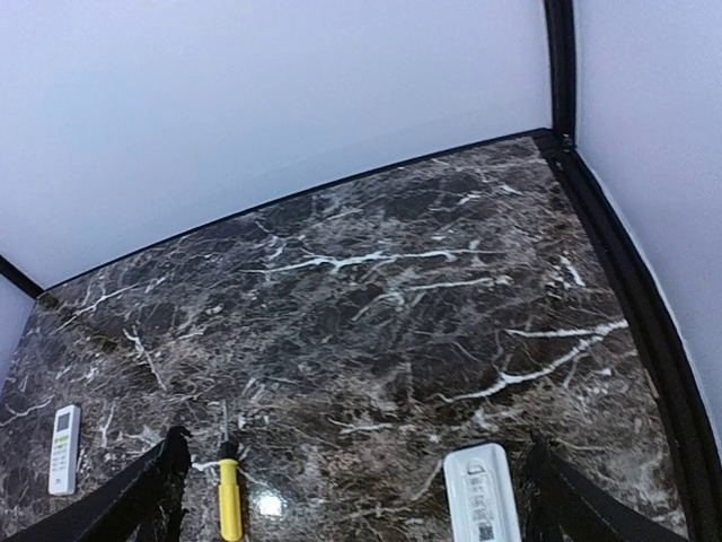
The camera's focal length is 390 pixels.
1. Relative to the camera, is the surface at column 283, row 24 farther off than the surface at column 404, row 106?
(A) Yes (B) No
B
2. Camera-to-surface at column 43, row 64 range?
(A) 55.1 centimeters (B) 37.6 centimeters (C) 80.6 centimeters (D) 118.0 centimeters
B
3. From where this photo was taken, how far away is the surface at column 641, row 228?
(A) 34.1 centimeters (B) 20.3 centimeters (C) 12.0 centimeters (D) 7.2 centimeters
A
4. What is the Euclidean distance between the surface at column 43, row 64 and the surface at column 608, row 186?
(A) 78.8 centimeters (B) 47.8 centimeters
A
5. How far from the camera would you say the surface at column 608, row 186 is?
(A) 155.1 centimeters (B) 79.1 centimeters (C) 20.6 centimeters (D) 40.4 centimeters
D
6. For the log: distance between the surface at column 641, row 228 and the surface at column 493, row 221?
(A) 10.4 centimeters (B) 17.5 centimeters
B
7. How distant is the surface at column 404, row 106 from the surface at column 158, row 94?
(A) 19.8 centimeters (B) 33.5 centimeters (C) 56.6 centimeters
B
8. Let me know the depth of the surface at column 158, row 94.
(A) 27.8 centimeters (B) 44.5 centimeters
B
